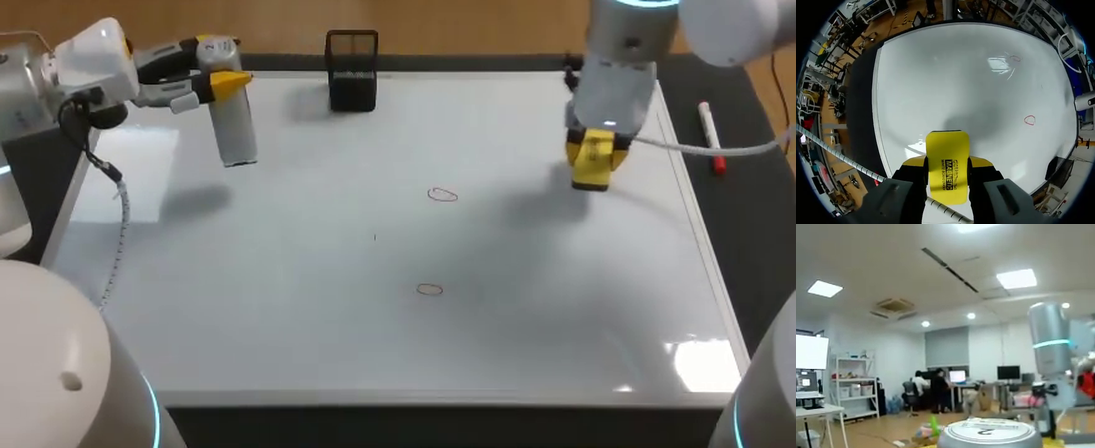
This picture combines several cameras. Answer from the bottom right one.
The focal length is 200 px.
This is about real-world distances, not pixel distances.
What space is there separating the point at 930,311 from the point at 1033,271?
105.30 inches

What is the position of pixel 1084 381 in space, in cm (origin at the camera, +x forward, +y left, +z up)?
(334.6, -279.3, -90.0)

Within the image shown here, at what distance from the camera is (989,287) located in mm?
3671

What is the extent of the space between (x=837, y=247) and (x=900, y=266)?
103.3 centimetres

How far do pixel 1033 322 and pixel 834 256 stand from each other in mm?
2899

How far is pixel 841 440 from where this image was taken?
270.2cm

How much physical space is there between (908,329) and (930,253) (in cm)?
358.1

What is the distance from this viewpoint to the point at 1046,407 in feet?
1.433

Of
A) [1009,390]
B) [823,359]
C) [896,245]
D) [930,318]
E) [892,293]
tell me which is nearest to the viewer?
[823,359]

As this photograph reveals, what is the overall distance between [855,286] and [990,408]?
11.218 ft

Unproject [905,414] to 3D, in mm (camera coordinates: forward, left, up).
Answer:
(4968, 1122, -1987)

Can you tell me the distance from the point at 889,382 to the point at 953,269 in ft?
11.811

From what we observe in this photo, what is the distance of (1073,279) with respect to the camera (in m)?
2.979

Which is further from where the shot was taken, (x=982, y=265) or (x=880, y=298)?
(x=880, y=298)

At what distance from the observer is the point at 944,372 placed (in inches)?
209.28

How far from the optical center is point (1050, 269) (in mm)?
2794

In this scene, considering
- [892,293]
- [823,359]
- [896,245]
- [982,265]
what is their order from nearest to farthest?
[823,359], [896,245], [982,265], [892,293]

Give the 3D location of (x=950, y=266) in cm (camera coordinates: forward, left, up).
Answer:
(295.7, -3.5, 105.6)

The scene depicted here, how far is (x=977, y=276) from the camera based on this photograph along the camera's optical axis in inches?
128.85

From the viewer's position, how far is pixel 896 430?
3469 mm

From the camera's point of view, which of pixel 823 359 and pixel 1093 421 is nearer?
pixel 823 359

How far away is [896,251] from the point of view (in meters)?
2.521

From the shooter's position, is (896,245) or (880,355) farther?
(880,355)
